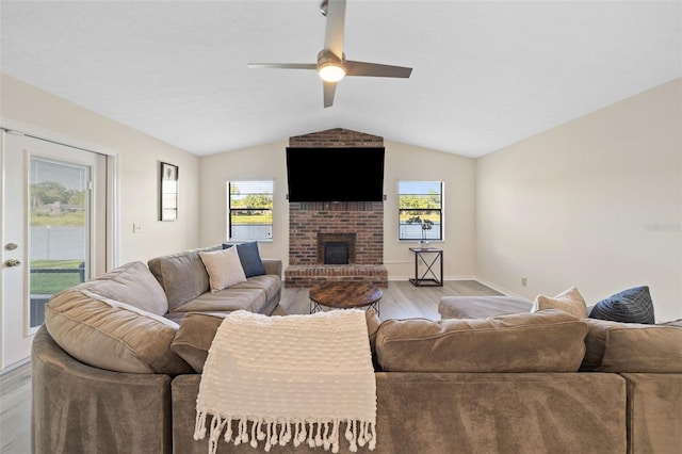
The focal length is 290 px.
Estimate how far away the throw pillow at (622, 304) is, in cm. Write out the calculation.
Endpoints: (589, 311), (654, 311)
Real size ≈ 31.3 cm
Apparent size = 654 - 589 = 65 px
Depth = focal length · real size / apparent size = 290 · 31.3 / 65 = 139.6 cm
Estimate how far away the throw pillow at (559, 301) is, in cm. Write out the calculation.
Endpoints: (533, 300), (587, 307)
Real size ≈ 28.3 cm
Apparent size = √((587 - 533)² + (307 - 300)²) = 54 px
Depth = focal length · real size / apparent size = 290 · 28.3 / 54 = 152.0 cm
